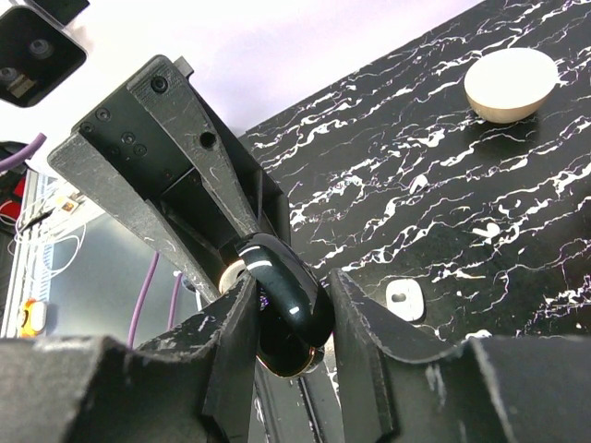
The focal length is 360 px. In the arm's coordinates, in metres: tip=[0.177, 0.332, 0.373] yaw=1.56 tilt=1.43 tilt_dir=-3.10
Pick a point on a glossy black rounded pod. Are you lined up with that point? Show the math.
Glossy black rounded pod: pixel (296, 294)
Where the gripper would land if lowered straight down: (294, 272)
Gap right in the picture ≈ 0.005 m
Gap up in the picture ≈ -0.015 m
Picture right, in the arm's axes = (cos(yaw), sin(yaw)) = (cos(1.56), sin(1.56)) = (0.011, 1.000)
Picture up, in the arm's axes = (-sin(yaw), cos(yaw)) = (-1.000, 0.011)
Move = gap right × picture right + gap up × picture up = 0.005 × (0.011, 1.000) + (-0.015) × (-1.000, 0.011) = (0.015, 0.005) m
Target = tip + move = (0.177, 0.332) + (0.015, 0.005) = (0.192, 0.337) m
Distance to move = √(0.015² + 0.005²) = 0.016 m
Lined up (within 0.02 m)? 0.016 < 0.02, so yes
